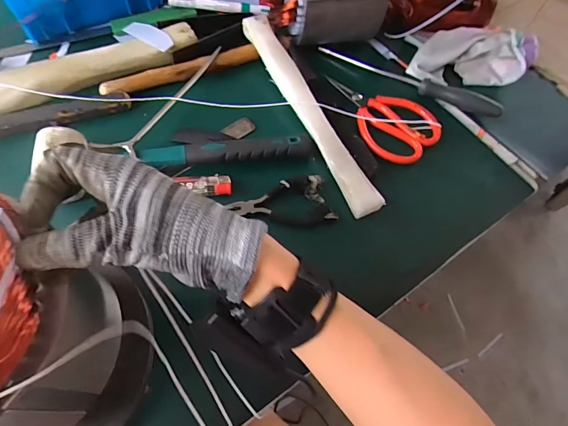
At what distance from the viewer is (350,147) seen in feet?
1.418

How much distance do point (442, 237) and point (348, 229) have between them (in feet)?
0.360

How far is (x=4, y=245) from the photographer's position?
193 millimetres

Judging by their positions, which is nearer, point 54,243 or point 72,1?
point 54,243

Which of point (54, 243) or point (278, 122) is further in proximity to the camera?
point (278, 122)

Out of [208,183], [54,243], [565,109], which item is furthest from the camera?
[565,109]

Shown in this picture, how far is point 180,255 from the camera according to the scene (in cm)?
21.5

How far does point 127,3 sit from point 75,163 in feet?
1.343

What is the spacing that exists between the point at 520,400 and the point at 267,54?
1.120 metres

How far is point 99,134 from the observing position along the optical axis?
17.52 inches

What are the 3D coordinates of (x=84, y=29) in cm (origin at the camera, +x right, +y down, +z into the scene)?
(-27.3, -25.0, 51.5)

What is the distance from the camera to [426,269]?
43.5 centimetres

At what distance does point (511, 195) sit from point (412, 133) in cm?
12.9

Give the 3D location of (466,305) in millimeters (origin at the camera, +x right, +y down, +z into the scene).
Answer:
(532, 269, 1100)

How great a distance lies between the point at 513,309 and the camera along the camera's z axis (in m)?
1.021

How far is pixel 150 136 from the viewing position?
44.7 cm

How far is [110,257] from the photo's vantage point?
210 millimetres

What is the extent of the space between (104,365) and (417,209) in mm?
360

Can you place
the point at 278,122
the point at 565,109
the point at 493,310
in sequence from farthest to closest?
the point at 493,310 > the point at 565,109 > the point at 278,122

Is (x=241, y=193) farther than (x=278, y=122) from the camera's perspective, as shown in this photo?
No

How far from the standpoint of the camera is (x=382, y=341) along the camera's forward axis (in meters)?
0.243

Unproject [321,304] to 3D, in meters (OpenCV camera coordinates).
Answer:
(0.023, 0.056, 0.233)
